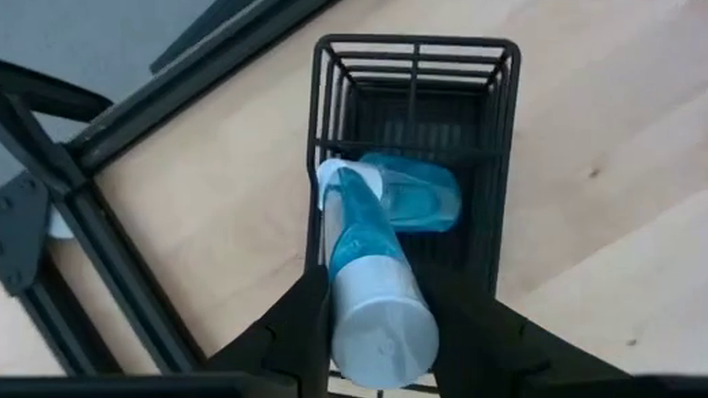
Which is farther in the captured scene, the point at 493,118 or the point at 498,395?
the point at 493,118

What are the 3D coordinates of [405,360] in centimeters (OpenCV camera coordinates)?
(1.0, 3.1, 8.5)

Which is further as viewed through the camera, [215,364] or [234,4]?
[234,4]

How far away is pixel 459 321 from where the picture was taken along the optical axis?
0.079 m

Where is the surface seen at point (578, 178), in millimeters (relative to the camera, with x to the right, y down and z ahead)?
(125, -11, 251)

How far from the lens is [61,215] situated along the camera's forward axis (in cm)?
24.8

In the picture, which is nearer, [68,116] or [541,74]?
[541,74]

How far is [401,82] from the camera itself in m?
0.240

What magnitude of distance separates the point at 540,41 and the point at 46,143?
28.3 centimetres

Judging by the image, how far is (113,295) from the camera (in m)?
0.249

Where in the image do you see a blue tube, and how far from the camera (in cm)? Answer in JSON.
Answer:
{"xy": [374, 280], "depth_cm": 8.8}

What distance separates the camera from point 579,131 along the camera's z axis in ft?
0.819

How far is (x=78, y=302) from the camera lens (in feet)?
0.880

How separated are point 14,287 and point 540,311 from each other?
1.014 ft

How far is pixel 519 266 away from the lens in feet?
0.840

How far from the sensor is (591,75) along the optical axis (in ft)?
0.812

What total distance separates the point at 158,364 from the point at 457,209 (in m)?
0.191

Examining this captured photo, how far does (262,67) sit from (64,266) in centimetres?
17.7
